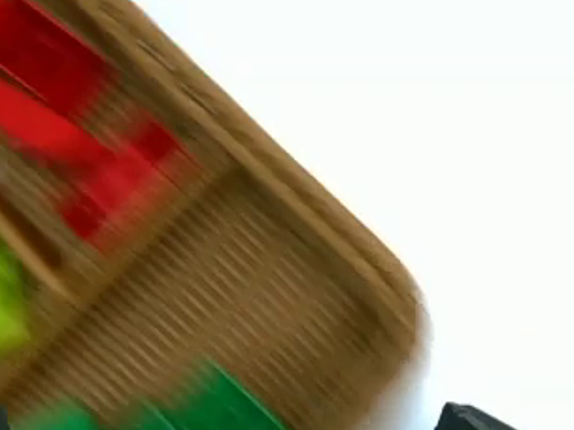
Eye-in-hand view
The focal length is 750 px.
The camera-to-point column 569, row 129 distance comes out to 35.2 cm.
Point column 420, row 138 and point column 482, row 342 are 9.8 cm apart.
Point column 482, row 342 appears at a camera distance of 33.6 cm.
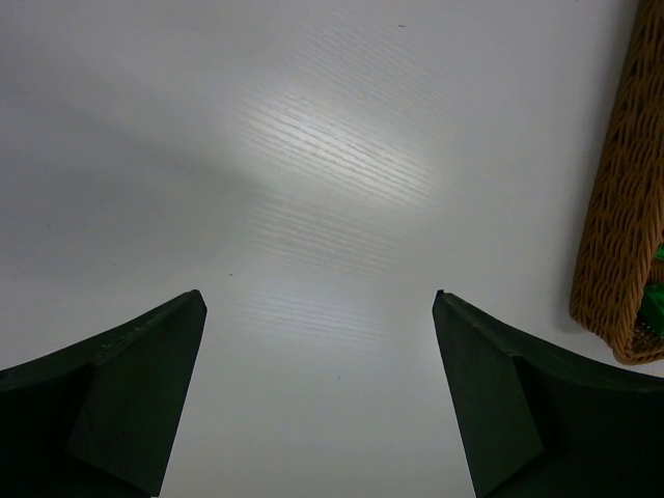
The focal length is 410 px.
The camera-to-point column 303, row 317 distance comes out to 30.3 cm.
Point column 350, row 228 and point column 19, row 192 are 19.6 cm apart.
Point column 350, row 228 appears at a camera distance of 29.1 cm.
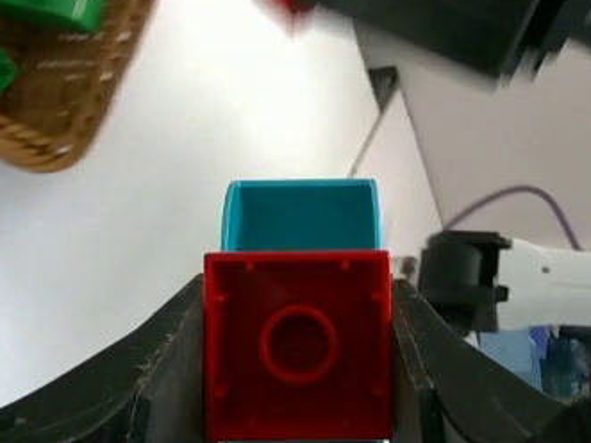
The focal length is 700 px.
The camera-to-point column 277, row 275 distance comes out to 12.1 cm.
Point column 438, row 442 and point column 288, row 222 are 7.4 cm apart.
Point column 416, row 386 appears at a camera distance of 8.9 cm.
